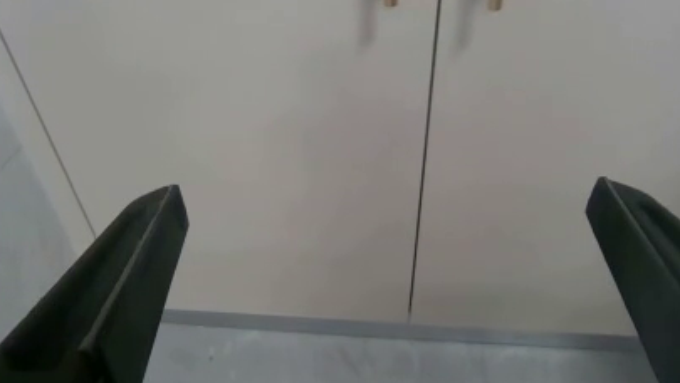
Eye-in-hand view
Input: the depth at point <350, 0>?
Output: The estimated depth of point <350, 0> from the camera is 45.2cm.
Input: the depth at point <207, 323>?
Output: The estimated depth of point <207, 323> from the camera is 83.9cm.
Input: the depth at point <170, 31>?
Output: The estimated depth of point <170, 31> from the camera is 48.7cm.
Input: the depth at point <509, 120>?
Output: The estimated depth of point <509, 120> from the camera is 50.9cm.
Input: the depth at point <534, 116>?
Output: The estimated depth of point <534, 116> from the camera is 50.4cm.
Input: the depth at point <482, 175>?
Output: The estimated depth of point <482, 175> from the camera is 55.4cm.
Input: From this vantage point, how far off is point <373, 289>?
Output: The distance from the camera to point <373, 289> is 68.8cm.
